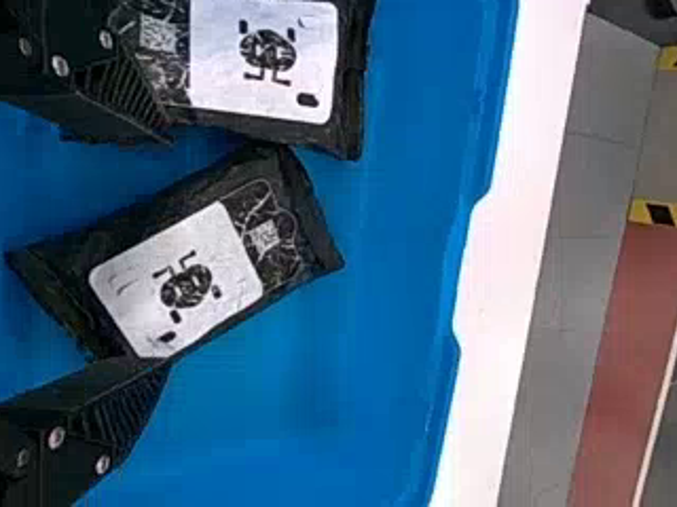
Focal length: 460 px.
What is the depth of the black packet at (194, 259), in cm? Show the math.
Physical size ~ 13.3 cm
Opposite edges: (57, 320), (318, 204)
Apparent size = sqrt((318 - 57)**2 + (320 - 204)**2) = 286 px
Depth = focal length * physical size / apparent size = 460 * 13.3 / 286 = 21.4 cm
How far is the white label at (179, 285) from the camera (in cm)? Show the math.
Physical size ~ 6.5 cm
Opposite edges: (115, 321), (245, 249)
Apparent size = sqrt((245 - 115)**2 + (321 - 249)**2) = 149 px
Depth = focal length * physical size / apparent size = 460 * 6.5 / 149 = 20.1 cm
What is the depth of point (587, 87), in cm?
167.4
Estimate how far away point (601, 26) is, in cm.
164.4
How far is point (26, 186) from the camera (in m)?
0.193
